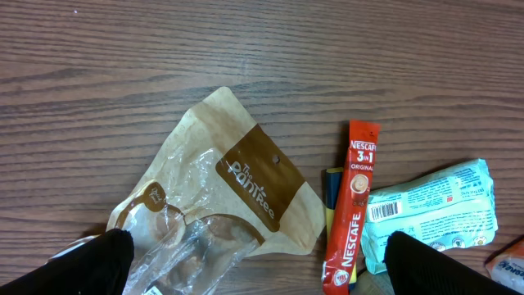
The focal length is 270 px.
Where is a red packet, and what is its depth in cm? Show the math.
Position in the image: (352, 203)
Endpoints: (336, 206), (365, 211)
Size in pixels = sqrt((365 - 336)^2 + (211 - 206)^2) = 29 px
Real size: about 2.6 cm
Depth = focal length * real size / size in pixels = 270 * 2.6 / 29 = 24.2 cm
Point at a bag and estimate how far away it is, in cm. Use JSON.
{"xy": [223, 205], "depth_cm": 20.6}
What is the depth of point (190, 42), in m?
0.222
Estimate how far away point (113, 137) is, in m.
0.223
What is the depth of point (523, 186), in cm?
27.1
